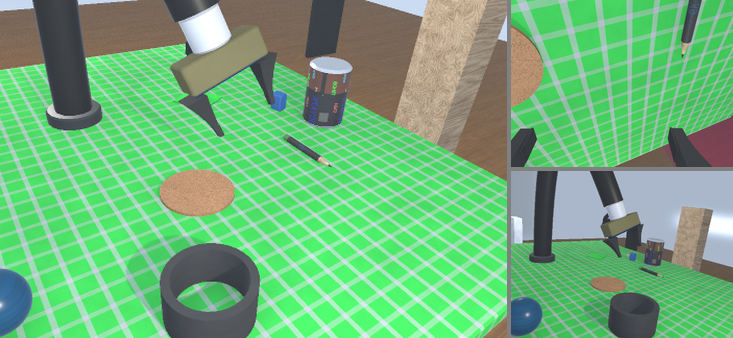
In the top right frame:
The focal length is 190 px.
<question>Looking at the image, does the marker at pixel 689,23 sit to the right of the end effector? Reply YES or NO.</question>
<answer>YES</answer>
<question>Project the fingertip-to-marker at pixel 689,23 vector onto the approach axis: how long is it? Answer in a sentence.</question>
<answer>The approach depth from the fingertips to the marker at pixel 689,23 is about 4.6 inches.</answer>
